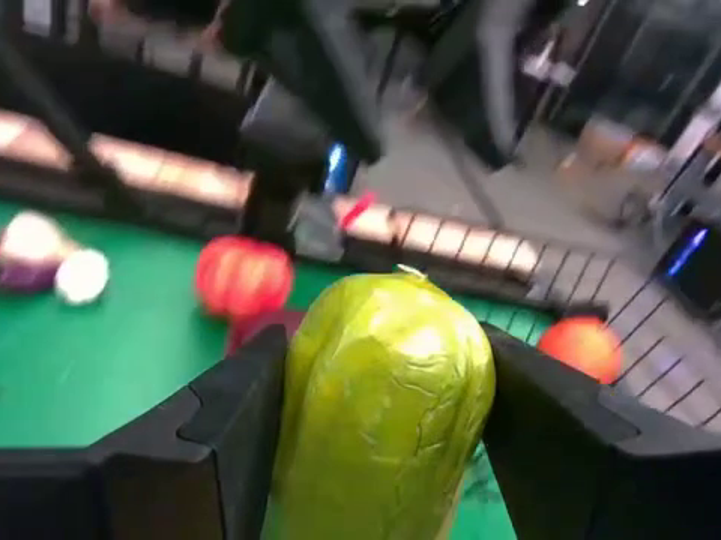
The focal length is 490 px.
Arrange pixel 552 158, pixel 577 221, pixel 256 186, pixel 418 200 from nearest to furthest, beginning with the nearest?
pixel 256 186 < pixel 418 200 < pixel 577 221 < pixel 552 158

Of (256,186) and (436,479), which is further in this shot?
(256,186)

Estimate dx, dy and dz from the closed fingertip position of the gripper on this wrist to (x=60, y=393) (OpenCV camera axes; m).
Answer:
(-0.205, 0.065, 0.206)

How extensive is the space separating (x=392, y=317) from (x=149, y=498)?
1.95 inches

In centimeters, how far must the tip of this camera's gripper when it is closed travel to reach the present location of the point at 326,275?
42.1

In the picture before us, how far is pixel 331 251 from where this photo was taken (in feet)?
1.742

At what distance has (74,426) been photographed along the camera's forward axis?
0.300 m

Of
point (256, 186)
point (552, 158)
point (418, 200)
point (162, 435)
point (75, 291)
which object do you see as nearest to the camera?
point (162, 435)

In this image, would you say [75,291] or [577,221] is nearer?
[75,291]

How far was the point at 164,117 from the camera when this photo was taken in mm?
1257

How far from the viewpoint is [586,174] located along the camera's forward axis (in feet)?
15.587

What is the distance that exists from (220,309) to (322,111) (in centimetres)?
26.3

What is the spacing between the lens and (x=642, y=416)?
0.068m

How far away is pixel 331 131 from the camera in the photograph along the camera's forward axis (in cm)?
16.3

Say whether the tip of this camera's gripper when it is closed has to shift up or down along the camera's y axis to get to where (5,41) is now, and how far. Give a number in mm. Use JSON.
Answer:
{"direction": "up", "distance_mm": 208}

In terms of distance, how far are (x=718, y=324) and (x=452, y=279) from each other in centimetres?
303.0

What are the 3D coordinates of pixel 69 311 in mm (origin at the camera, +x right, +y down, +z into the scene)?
(-229, 32, 375)

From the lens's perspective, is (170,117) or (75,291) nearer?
(75,291)

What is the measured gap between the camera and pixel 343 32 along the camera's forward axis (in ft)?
0.508

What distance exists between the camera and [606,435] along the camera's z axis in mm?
64

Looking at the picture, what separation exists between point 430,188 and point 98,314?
9.331 ft

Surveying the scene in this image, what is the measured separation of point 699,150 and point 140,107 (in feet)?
12.128

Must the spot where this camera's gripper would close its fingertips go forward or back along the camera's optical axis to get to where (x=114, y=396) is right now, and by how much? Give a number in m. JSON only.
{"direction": "forward", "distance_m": 0.217}

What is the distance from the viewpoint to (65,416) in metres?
0.304

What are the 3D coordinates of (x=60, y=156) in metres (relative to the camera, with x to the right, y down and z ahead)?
(-0.333, -0.126, 0.526)

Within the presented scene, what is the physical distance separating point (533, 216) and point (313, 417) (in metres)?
3.430

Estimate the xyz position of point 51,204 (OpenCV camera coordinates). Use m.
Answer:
(-0.300, -0.064, 0.461)
